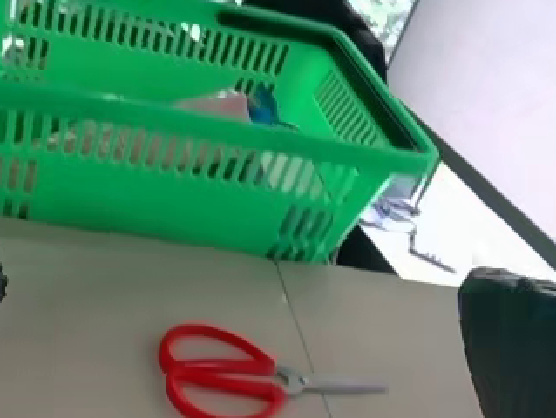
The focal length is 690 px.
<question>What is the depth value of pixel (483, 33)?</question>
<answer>about 123.1 cm</answer>
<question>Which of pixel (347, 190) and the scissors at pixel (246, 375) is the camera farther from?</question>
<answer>pixel (347, 190)</answer>
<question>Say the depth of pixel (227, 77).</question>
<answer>about 80.5 cm</answer>
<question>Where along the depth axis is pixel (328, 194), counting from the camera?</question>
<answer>about 58.5 cm</answer>
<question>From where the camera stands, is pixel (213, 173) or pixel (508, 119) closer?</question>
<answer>pixel (213, 173)</answer>
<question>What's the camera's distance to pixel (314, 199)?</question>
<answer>about 58.5 cm</answer>
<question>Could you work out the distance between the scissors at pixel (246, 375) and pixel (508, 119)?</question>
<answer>about 81.5 cm</answer>
